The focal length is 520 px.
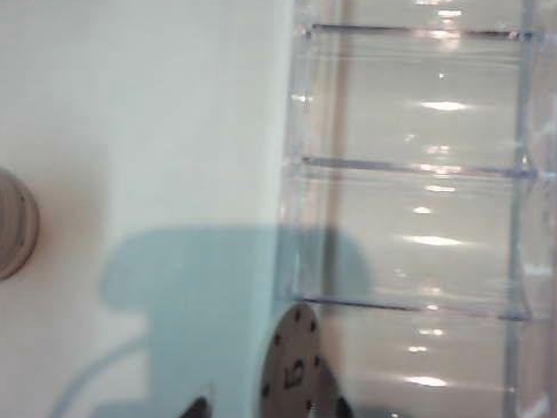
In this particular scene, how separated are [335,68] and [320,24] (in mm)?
15

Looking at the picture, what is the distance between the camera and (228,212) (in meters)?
0.171

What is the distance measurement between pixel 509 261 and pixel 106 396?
0.133 metres

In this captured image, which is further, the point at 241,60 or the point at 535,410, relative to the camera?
the point at 241,60

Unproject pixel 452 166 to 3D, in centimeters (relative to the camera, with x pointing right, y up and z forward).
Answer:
(5.5, 1.3, 16.0)

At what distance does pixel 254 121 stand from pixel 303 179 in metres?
0.025

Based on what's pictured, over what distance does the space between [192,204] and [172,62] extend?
0.048 m

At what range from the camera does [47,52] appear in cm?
18.4

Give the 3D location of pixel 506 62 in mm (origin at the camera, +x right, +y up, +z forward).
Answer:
(72, 46, 160)

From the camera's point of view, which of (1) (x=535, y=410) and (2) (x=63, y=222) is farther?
(2) (x=63, y=222)

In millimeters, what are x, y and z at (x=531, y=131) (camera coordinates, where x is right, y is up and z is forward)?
(78, 24, 157)

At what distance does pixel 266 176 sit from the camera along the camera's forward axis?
169 mm

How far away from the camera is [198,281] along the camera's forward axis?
17.0 cm

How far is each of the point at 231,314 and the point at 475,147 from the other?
93mm

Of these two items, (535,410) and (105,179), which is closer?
(535,410)

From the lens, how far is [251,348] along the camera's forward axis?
166 mm

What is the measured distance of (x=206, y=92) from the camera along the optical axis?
0.175 metres

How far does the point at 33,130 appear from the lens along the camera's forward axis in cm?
18.3

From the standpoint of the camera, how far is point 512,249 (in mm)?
155

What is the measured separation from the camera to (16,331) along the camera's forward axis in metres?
0.178

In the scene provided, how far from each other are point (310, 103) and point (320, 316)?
0.224 ft
